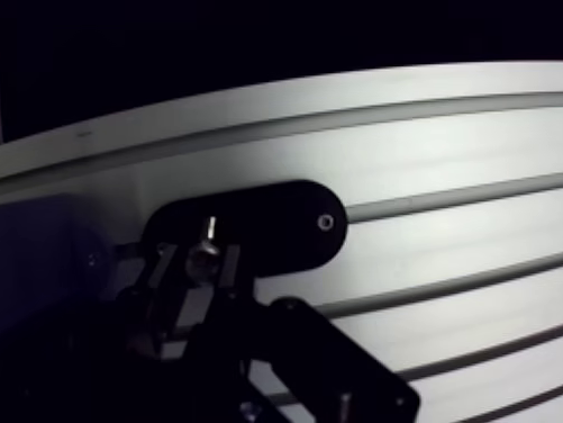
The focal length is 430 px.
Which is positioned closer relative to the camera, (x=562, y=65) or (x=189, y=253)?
(x=189, y=253)

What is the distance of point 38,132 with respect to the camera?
215 millimetres

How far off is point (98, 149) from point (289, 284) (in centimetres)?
12.6

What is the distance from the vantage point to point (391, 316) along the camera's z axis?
0.753ft

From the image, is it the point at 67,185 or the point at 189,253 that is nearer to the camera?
the point at 189,253

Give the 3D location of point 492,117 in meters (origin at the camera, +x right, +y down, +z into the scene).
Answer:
(0.119, -0.054, 0.218)

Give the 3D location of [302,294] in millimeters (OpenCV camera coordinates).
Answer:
(11, 44, 226)

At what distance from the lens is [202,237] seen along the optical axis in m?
0.193

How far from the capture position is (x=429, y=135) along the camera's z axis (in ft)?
0.718

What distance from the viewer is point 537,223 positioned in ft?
0.741

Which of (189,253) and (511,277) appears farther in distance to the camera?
(511,277)

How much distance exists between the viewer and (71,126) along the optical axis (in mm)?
214

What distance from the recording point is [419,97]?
0.711ft

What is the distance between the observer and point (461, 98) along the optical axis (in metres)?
0.220

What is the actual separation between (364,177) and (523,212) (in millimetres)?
101

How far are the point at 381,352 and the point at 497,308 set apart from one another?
0.076 metres

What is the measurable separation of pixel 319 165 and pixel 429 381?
145 millimetres

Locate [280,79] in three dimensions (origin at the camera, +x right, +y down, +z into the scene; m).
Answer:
(-0.001, -0.068, 0.216)

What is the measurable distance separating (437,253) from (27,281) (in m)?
0.207

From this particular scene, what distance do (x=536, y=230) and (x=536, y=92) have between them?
3.26 inches

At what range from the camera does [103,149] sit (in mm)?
216
